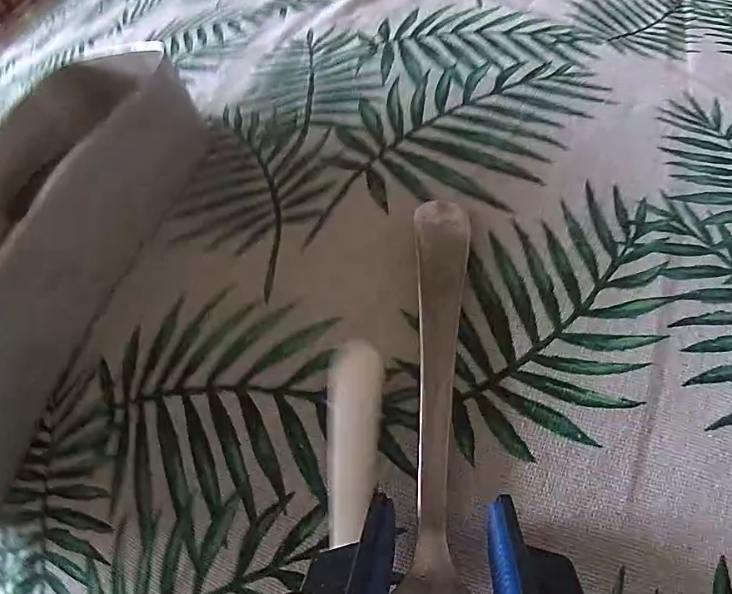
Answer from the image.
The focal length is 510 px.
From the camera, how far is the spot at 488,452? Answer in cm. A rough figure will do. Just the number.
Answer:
13
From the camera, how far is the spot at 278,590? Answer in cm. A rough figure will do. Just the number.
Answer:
12
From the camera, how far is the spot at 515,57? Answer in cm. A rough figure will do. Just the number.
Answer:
22
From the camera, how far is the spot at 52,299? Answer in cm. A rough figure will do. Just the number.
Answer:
17
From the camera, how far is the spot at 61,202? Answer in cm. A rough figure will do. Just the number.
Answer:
16
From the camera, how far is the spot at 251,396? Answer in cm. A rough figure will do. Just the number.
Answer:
15
